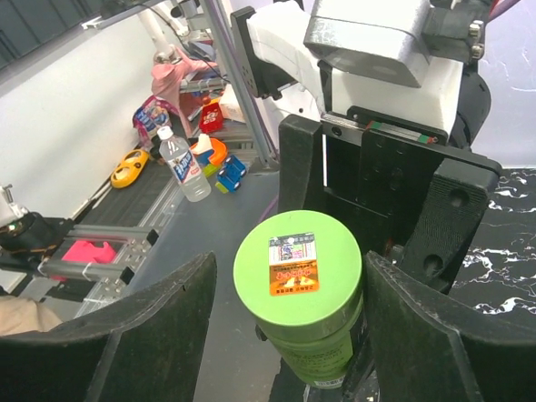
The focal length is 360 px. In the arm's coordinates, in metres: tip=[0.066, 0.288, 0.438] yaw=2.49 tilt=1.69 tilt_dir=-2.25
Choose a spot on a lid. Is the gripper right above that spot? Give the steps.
Lid: pixel (302, 299)
Spot straight below the gripper: (287, 259)
Error right in the image ≈ 0.008 m
Error up in the image ≈ -0.025 m
Image right, in the arm's axes = (cos(yaw), sin(yaw)) = (cos(2.49), sin(2.49)) = (-0.795, 0.606)
Image up, in the arm's axes = (-sin(yaw), cos(yaw)) = (-0.606, -0.795)
Move = error right * image right + error up * image up = 0.008 * (-0.795, 0.606) + (-0.025) * (-0.606, -0.795) = (0.009, 0.025) m
Goal = tip + move = (0.066, 0.288) + (0.009, 0.025) = (0.075, 0.313) m
Distance to move = sqrt(0.009^2 + 0.025^2) = 0.027 m
Lined up (within 0.02 m)? 0.027 >= 0.02, so no
